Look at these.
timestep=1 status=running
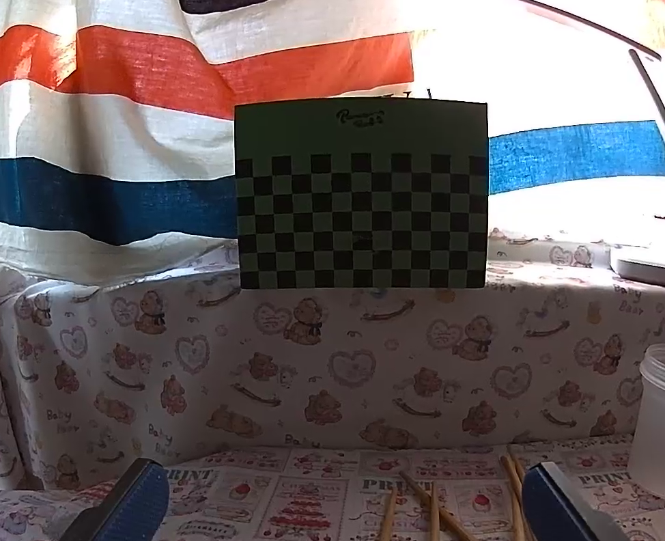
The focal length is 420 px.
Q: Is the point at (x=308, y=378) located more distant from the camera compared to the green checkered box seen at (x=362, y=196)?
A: yes
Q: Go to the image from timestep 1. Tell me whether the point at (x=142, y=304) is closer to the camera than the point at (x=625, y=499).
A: no
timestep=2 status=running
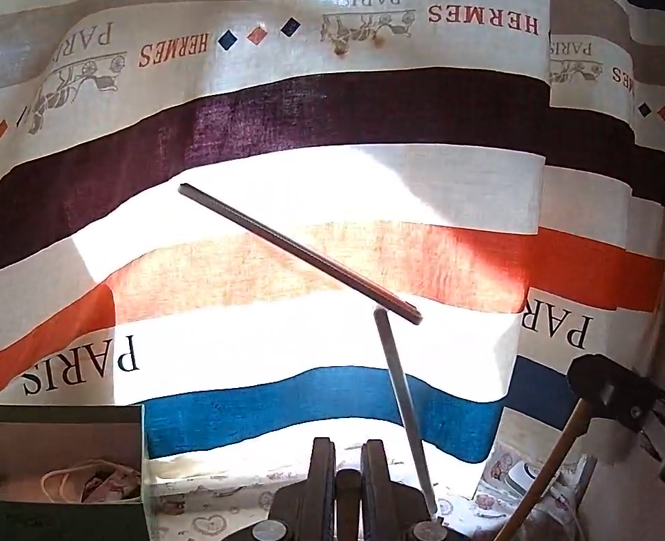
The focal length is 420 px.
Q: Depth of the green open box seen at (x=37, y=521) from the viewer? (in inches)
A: 7.3
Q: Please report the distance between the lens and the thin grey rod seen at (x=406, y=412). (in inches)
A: 13.6
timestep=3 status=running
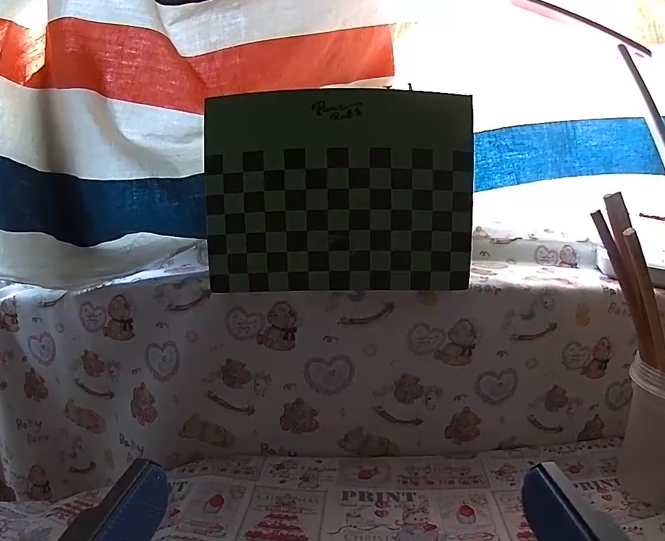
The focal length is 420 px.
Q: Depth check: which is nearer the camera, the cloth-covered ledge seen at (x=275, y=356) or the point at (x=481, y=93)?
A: cloth-covered ledge seen at (x=275, y=356)
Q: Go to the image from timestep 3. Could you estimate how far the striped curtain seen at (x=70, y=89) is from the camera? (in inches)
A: 10.6
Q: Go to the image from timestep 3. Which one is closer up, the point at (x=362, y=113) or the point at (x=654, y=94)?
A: point at (x=362, y=113)
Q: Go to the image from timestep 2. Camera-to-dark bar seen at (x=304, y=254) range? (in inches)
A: 13.1
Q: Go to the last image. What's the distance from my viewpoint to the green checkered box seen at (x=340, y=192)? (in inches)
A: 10.3
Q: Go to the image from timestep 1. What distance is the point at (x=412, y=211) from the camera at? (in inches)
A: 10.9
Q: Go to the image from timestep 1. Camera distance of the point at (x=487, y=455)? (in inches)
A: 12.1
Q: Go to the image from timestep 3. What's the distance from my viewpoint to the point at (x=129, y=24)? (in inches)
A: 10.8
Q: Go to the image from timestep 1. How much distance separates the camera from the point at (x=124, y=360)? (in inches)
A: 13.2
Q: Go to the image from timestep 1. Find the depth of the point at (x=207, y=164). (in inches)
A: 14.3
